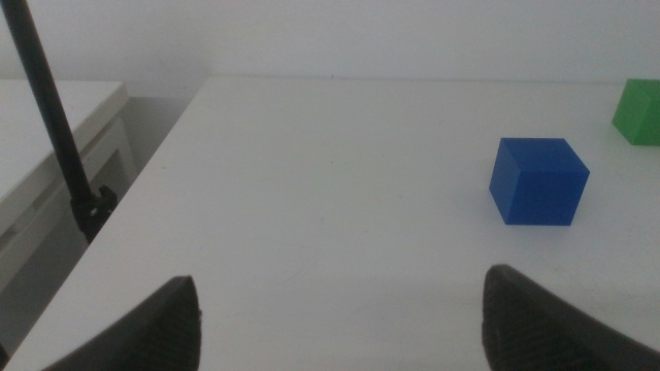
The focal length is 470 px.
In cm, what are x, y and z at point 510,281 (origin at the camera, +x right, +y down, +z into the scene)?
(3.9, 2.1, 10.3)

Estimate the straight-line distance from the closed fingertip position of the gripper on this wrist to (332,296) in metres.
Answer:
0.19

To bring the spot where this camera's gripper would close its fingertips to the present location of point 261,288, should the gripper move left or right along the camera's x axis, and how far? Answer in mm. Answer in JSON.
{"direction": "left", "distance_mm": 53}

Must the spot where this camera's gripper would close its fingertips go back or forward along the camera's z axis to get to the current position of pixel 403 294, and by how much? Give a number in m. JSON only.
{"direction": "forward", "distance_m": 0.186}

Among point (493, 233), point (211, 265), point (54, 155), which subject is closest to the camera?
point (211, 265)

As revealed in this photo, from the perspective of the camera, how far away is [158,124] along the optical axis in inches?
26.85

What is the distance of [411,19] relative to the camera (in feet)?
1.88

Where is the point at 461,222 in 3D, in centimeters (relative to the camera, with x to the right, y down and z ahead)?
(10.0, 2.7, 36.9)

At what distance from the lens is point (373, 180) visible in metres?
0.42

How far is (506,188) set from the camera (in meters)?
0.36

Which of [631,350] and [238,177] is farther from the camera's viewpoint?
[238,177]

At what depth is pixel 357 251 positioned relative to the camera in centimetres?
34.0

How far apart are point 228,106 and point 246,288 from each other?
301mm

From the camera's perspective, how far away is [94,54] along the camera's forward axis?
627mm

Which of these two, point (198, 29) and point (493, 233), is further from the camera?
point (198, 29)

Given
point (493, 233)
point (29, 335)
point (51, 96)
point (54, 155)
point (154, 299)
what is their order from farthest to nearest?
1. point (54, 155)
2. point (51, 96)
3. point (493, 233)
4. point (29, 335)
5. point (154, 299)

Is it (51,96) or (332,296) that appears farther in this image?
(51,96)

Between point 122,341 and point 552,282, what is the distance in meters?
0.29

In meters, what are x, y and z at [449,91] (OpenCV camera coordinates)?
(0.144, -0.122, 0.589)

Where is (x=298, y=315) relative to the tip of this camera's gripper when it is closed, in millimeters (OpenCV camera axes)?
(-26, 51, 171)

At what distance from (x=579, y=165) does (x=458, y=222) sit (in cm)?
9.5

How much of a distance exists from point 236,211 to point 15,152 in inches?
9.88

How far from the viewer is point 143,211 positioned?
379 millimetres

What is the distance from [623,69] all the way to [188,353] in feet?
2.15

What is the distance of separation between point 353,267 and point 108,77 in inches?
19.70

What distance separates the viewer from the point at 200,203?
1.275 ft

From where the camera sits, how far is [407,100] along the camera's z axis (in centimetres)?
56.6
